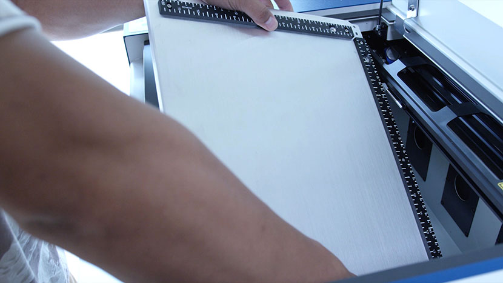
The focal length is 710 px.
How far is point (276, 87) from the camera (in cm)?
96.3
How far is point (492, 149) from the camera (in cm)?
94.5
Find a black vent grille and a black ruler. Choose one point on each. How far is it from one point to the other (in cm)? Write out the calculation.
Black vent grille: at (433, 86), depth ≈ 107.5 cm
Black ruler: at (397, 147), depth ≈ 96.4 cm
Gap in the image plane ≈ 11.9 cm
Depth gap = 107.5 - 96.4 = 11.1 cm
Straight-line distance = sqrt(gap in the image plane^2 + depth gap^2) = sqrt(11.9^2 + 11.1^2) = 16.3 cm
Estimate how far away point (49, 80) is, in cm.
57.7
